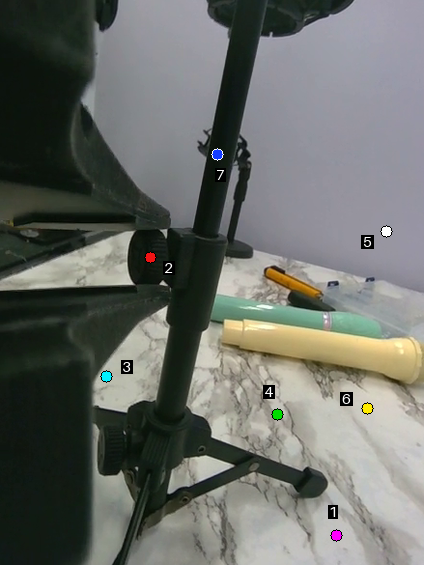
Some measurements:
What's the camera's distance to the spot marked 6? 34.9 cm
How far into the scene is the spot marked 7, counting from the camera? 13.7 cm
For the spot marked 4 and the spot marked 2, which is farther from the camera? The spot marked 4
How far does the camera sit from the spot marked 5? 86.1 cm
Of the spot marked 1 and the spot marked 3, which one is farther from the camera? The spot marked 3
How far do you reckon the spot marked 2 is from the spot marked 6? 29.8 cm
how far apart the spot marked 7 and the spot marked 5 83.0 cm
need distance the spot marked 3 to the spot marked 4 14.4 cm
